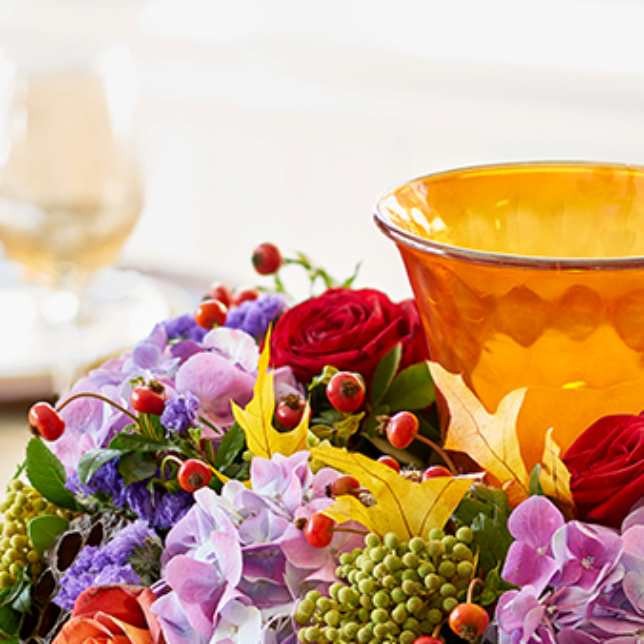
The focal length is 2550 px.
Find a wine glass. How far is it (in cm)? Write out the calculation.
Location: (58, 172)
Endpoints: (54, 54), (69, 385)
Apparent size = √((69 - 54)² + (385 - 54)²) = 331 px
Physical size ≈ 17.0 cm
Depth = focal length · physical size / apparent size = 2550 · 17.0 / 331 = 131.0 cm
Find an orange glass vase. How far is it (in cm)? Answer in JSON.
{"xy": [574, 284], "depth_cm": 84.2}
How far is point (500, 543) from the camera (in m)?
0.826
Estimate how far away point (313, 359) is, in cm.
92.0
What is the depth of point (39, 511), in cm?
90.8
